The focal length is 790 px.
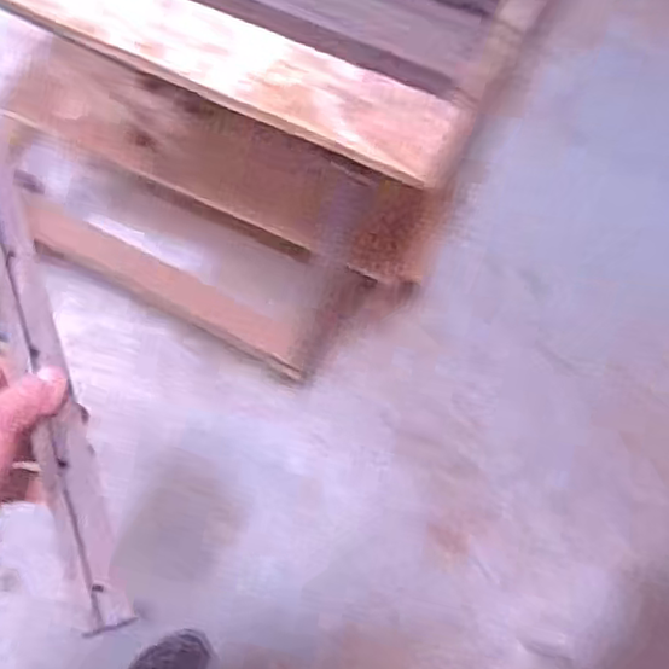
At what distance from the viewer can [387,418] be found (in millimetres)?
1416

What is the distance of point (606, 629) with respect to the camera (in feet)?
4.61

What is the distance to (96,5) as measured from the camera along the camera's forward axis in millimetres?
803

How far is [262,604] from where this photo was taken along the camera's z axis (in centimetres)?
130.8

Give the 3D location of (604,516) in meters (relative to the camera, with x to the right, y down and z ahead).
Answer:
(0.458, 0.318, 1.458)

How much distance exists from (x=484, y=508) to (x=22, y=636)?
783mm

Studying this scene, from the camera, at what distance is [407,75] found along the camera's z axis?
849mm

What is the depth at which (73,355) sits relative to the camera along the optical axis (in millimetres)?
1322

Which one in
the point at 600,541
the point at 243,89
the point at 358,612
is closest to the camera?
the point at 243,89

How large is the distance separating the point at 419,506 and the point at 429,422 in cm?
15.8

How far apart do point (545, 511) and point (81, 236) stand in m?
0.97

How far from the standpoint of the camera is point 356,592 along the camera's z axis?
4.302 ft

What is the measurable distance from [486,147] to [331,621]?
86.6cm

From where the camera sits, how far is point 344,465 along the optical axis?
1.37 m

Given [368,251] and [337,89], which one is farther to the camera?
[368,251]

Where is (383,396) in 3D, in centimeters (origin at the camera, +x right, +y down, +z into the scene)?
(7.9, 11.1, 142.0)

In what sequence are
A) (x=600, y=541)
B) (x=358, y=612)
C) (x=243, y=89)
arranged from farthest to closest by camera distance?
(x=600, y=541)
(x=358, y=612)
(x=243, y=89)

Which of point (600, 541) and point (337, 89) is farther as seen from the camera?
point (600, 541)

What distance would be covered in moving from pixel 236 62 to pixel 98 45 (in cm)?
14.8

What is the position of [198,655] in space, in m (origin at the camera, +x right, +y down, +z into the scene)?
(-0.215, 0.504, 1.215)

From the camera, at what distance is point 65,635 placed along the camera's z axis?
48.42 inches

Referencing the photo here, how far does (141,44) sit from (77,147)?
2.280 feet

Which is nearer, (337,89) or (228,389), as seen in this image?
(337,89)
